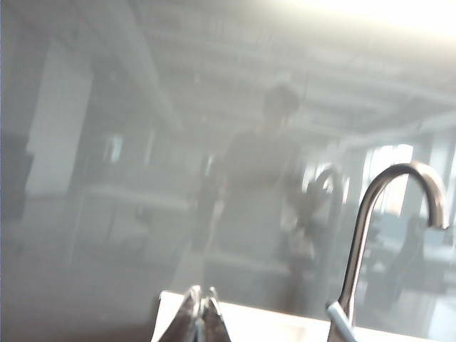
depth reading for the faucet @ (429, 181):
433 mm.
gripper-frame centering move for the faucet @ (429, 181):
Right 267 mm, then down 141 mm.
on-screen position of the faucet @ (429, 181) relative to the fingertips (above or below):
Above.
